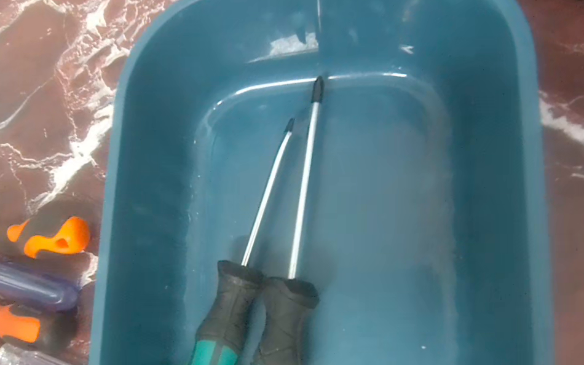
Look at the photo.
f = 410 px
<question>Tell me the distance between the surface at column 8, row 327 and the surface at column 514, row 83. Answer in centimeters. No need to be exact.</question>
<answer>27 centimetres.</answer>
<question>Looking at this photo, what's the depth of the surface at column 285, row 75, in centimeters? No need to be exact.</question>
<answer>24 centimetres.</answer>
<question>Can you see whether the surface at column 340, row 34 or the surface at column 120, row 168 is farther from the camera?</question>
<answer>The surface at column 340, row 34.</answer>
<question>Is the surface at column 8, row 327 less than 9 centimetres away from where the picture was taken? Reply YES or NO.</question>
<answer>NO.</answer>
